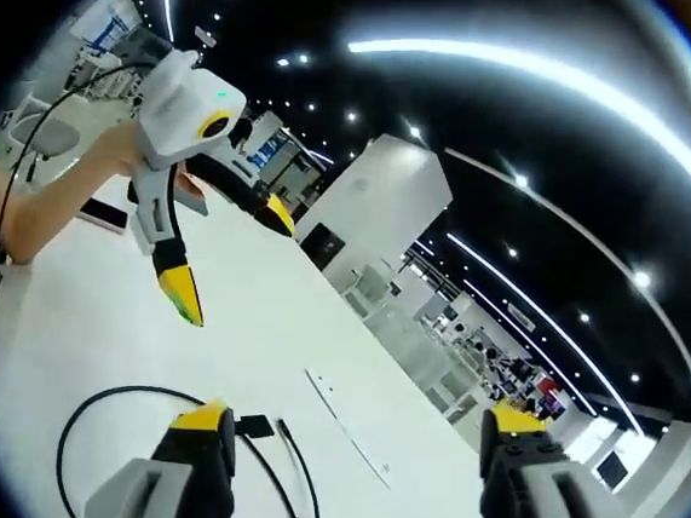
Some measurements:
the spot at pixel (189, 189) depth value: 216 millimeters.
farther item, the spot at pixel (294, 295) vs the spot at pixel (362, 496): The spot at pixel (294, 295).
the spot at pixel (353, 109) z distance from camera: 3810 millimeters.
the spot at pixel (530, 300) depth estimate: 3988 millimeters.
